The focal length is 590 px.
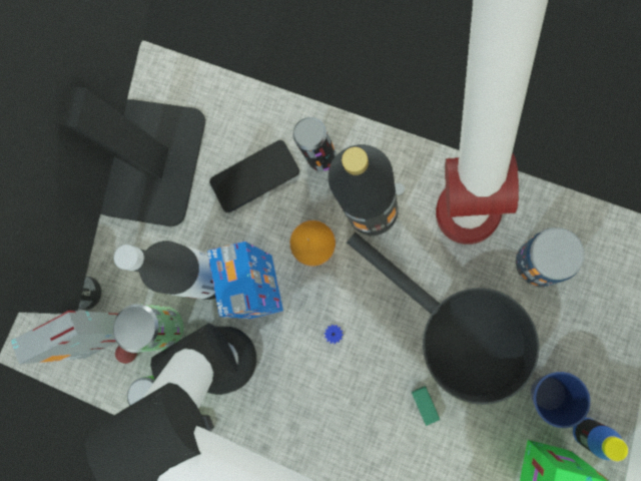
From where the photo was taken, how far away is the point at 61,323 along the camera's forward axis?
879mm

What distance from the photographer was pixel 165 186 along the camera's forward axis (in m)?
1.067

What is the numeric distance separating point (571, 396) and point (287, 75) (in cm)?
153.2

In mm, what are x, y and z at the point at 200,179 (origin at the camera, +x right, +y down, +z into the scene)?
(-213, -108, 1070)

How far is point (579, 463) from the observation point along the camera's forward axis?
802 millimetres

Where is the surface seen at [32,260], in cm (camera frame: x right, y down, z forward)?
(-37.9, 2.6, 80.5)

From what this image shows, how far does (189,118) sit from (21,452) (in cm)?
153.0

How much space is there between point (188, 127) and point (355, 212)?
41.9 cm

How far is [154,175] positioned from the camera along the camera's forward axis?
3.477ft

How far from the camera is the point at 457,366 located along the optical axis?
3.112 ft

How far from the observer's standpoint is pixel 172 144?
1.077m

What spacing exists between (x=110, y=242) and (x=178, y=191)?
0.501 ft

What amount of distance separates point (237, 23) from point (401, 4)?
1.925 ft

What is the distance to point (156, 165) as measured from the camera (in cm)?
104.4

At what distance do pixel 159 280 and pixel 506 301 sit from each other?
0.514 metres

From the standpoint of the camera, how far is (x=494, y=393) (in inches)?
35.87

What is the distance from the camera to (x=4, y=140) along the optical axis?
0.721 meters

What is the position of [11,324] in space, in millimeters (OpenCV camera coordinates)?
(-1063, 289, 2108)
